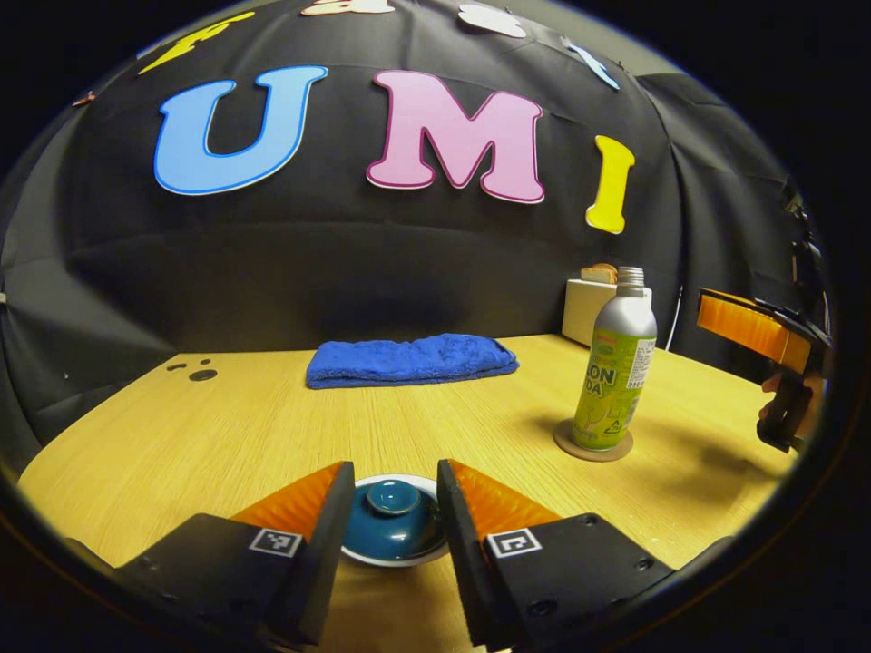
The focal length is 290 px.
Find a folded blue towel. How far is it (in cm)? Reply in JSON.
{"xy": [411, 357], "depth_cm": 45.3}
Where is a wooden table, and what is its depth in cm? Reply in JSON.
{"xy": [242, 427], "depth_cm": 26.8}
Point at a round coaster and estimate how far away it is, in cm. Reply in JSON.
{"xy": [597, 455], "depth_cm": 19.9}
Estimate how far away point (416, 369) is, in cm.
40.0
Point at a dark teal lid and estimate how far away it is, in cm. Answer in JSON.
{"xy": [394, 523], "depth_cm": 10.5}
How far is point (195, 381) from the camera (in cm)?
39.0
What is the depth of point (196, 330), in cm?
48.7
